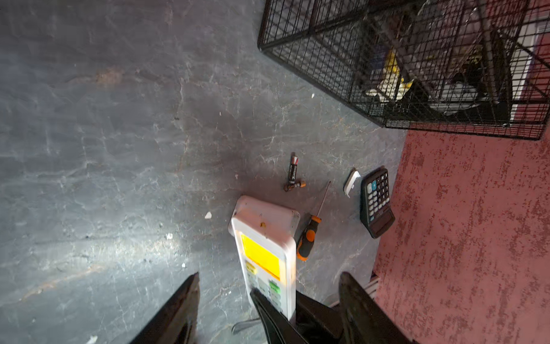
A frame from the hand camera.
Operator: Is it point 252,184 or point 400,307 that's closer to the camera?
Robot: Point 252,184.
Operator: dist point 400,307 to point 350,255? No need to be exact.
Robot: About 31 cm.
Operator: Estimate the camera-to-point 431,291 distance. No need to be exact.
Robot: About 62 cm.
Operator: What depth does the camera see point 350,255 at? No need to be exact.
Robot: About 55 cm.
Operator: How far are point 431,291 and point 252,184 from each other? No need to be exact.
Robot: About 66 cm.
